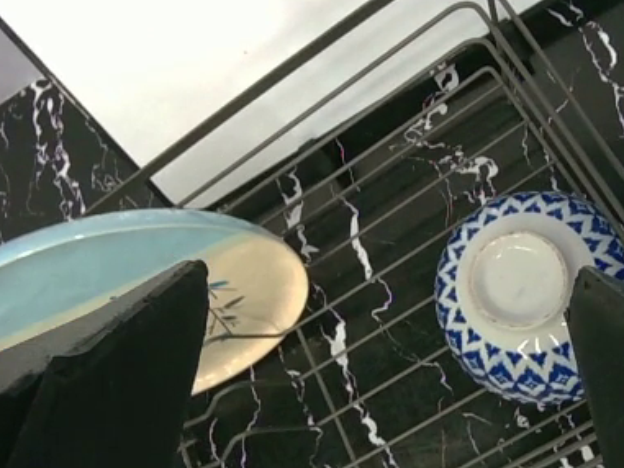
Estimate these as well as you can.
> Poking the plate at <108, 261> so it moves toward the image's vertical centre line: left or right side?
left
> Suppose the image is mirrored across its vertical midline. Is the blue-and-white bowl at <511, 261> then left or right of centre?
left
